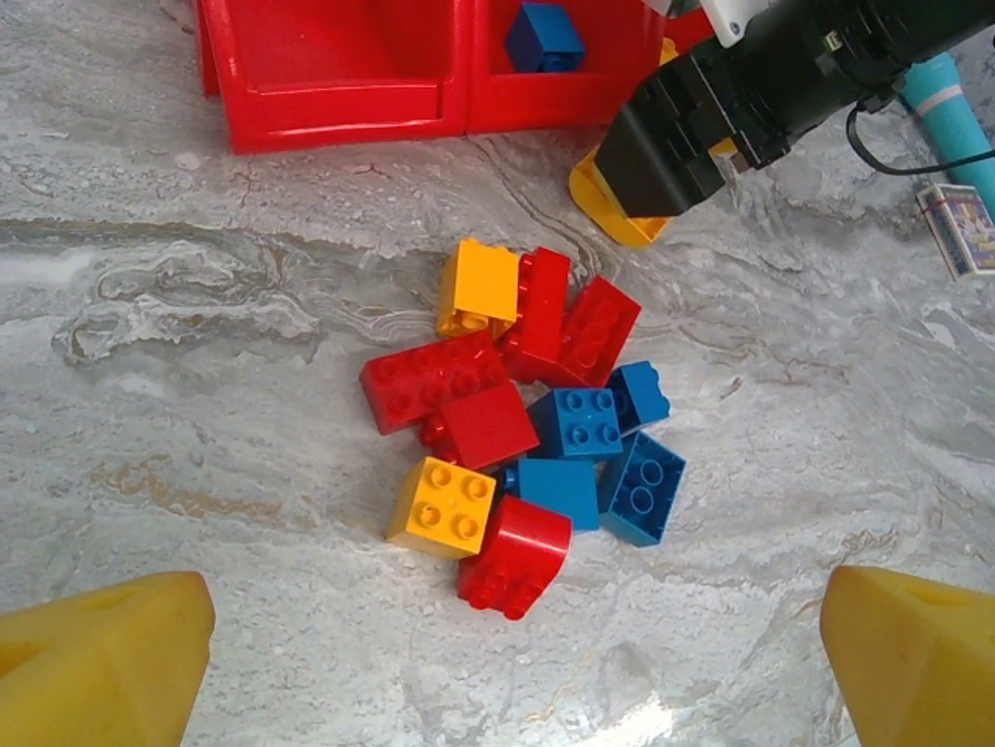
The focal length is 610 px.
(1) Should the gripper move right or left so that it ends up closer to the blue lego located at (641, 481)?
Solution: right
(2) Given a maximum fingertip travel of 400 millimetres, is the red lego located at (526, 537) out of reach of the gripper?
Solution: no
